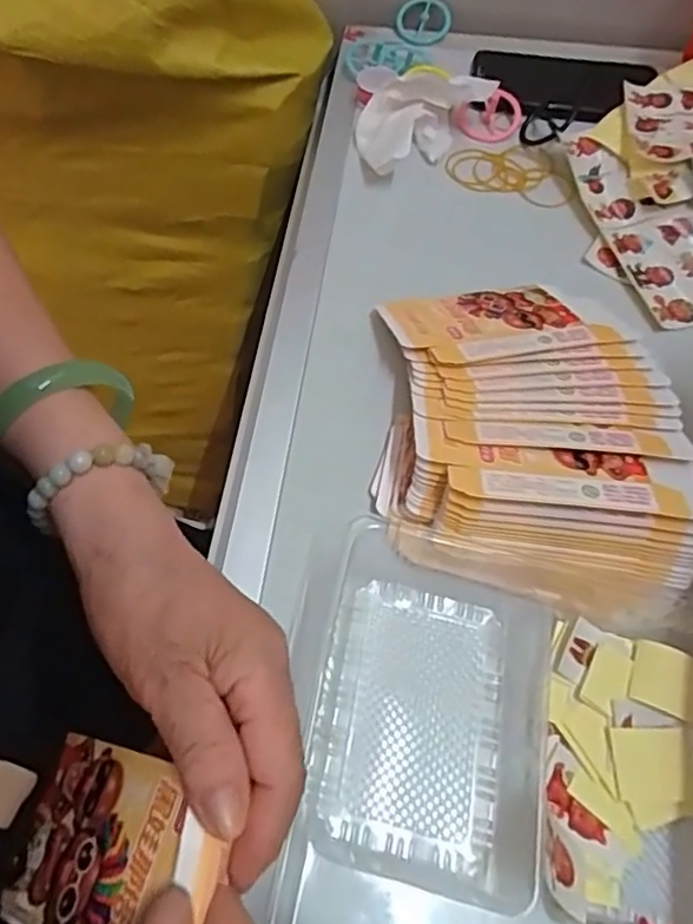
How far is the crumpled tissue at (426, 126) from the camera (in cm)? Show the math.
Opposite edges: (357, 84), (498, 84)
True span ≈ 11.4 cm
Span in pixels = 498 − 357 = 141 px
Focal length ≈ 690 px
Depth = focal length × true span / span in pixels = 690 × 11.4 / 141 = 55.8 cm
